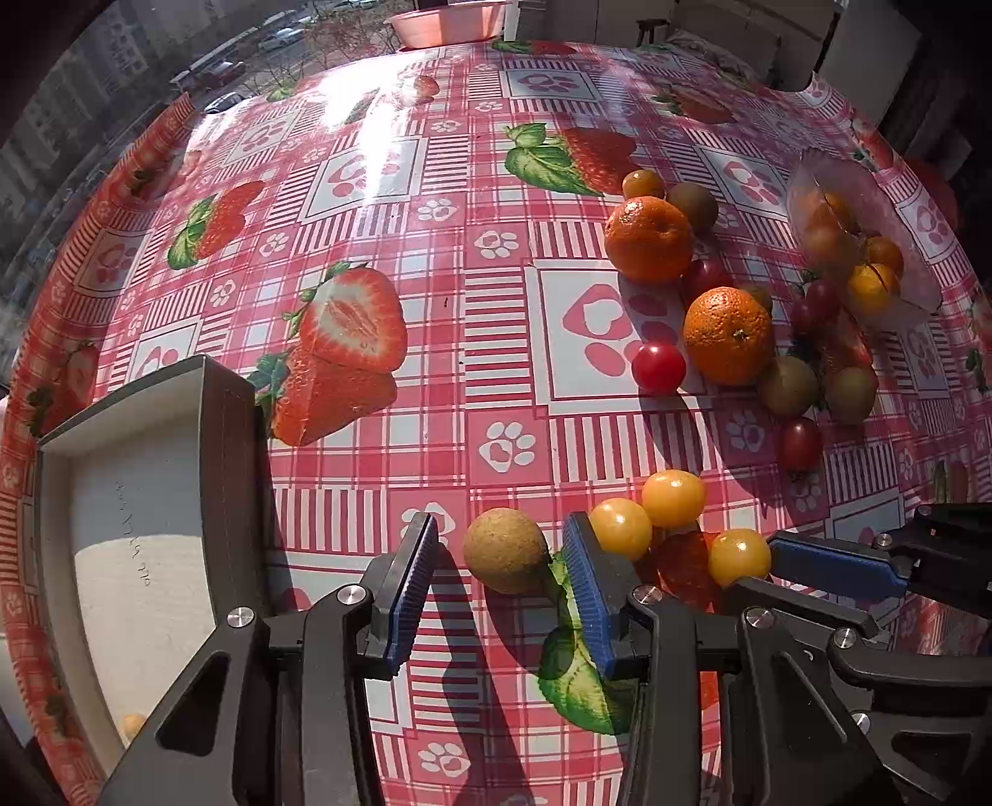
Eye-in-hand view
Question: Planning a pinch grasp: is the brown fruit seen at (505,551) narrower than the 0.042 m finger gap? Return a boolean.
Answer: True

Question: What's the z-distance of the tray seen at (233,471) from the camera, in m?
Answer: It's roughly 0.118 m from the lens.

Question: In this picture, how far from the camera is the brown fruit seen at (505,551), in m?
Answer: Depth: 0.105 m.

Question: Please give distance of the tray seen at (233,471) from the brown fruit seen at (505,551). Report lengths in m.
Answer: Just about 0.104 m.

